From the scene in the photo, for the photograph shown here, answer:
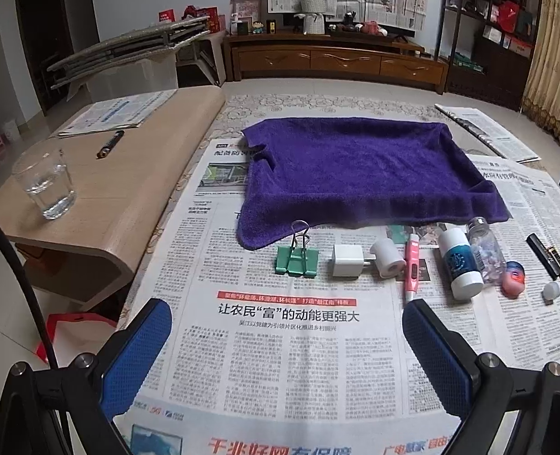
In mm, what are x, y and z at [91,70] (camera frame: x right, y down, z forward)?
(-1035, -845, 1056)

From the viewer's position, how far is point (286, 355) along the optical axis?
0.222 meters

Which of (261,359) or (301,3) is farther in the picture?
(301,3)

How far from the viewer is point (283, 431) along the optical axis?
0.574ft

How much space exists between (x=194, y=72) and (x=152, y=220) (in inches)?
83.92

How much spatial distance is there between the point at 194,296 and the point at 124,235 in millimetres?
108

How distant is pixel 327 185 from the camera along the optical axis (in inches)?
14.42

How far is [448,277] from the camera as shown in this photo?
0.263m

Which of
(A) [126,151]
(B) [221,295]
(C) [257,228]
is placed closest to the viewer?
(B) [221,295]

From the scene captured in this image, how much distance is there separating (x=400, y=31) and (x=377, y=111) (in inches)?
75.89

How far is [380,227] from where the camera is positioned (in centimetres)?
31.7

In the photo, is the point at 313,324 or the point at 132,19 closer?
the point at 313,324

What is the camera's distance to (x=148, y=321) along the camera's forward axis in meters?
0.089

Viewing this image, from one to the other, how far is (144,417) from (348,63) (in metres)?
2.300

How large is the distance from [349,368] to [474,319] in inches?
5.70

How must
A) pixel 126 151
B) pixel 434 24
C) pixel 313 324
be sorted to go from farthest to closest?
pixel 434 24
pixel 126 151
pixel 313 324

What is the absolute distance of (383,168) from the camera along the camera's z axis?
1.290ft

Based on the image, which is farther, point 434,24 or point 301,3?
point 434,24

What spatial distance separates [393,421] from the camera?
171mm

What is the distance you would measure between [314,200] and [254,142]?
0.530 feet

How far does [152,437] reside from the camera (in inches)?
6.47

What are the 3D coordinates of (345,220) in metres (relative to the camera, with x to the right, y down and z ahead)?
(0.076, -0.007, 0.315)

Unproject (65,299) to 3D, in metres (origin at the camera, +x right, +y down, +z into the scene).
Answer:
(-0.402, 0.135, 0.388)
